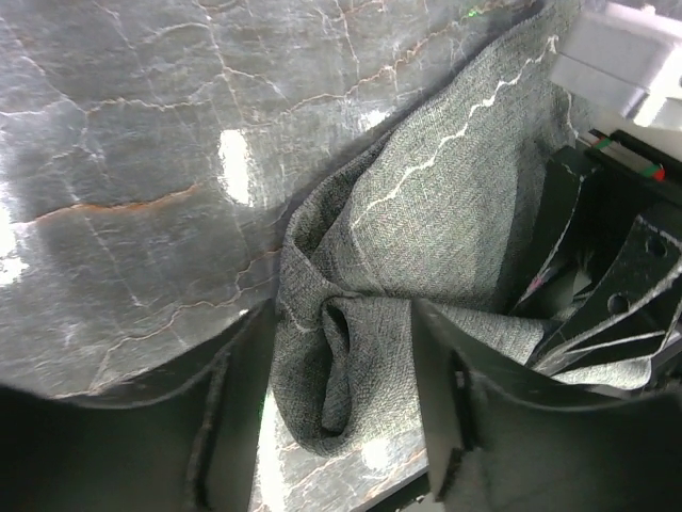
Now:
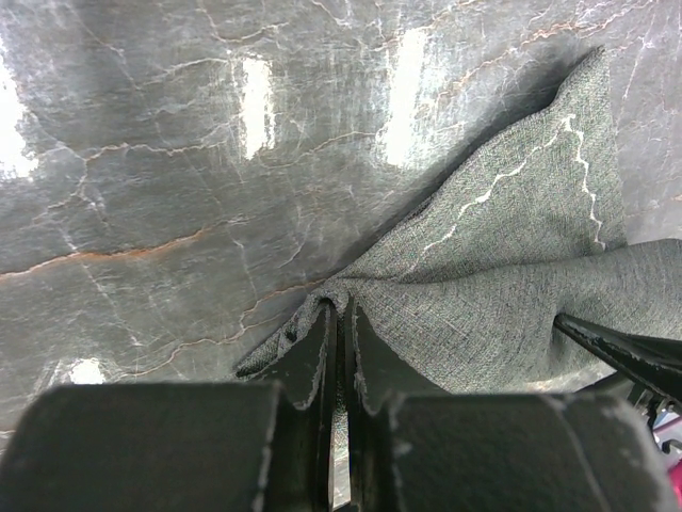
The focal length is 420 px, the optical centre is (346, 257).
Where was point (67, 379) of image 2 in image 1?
[71, 341]
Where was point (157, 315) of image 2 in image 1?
[156, 273]
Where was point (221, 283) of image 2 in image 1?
[215, 240]
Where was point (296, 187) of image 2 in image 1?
[278, 145]
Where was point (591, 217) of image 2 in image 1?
hidden
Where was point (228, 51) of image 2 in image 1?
[208, 17]
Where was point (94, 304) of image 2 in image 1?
[96, 259]
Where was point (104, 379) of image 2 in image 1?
[106, 342]
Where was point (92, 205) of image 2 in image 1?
[93, 156]
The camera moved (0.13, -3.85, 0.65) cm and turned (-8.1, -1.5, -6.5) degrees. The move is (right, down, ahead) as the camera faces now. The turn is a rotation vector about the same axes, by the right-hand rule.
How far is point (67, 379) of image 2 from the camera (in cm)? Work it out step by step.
Same point in image 1: (71, 341)
Lens distortion: small
With the camera's turn undone = (71, 341) rotated by (8.1, 1.5, 6.5) degrees = (86, 250)
Shift in y = 250 − 379 = -129 px
Pixels from centre = 250 − 257 = -7 px
Depth = (focal length × move down − pixels from centre × move ahead) / shift = (420 × (-3.85) − (-7) × 0.65) / (-129) = (-1617 − (-4.55)) / (-129) = -1612.45 / (-129) = 12.5 cm
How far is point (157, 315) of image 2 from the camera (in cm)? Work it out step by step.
Same point in image 1: (156, 273)
Lens distortion: small
With the camera's turn undone = (156, 273) rotated by (8.1, 1.5, 6.5) degrees = (170, 193)
Shift in y = 193 − 315 = -122 px
Pixels from centre = 193 − 257 = -64 px
Depth = (focal length × move down − pixels from centre × move ahead) / shift = (420 × (-3.85) − (-64) × 0.65) / (-122) = (-1617 − (-41.6)) / (-122) = -1575.4 / (-122) = 12.9 cm
